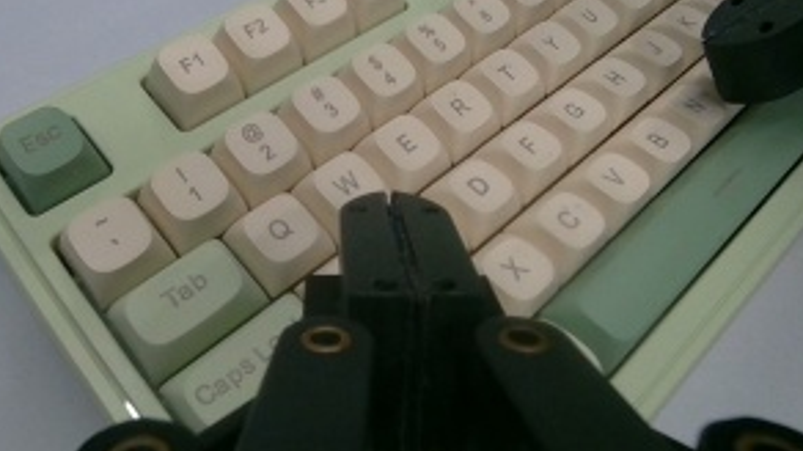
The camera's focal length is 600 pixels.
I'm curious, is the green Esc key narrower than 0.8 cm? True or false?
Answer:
False.
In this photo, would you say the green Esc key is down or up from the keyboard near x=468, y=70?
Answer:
Down.
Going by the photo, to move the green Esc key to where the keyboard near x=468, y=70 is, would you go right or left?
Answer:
Right.
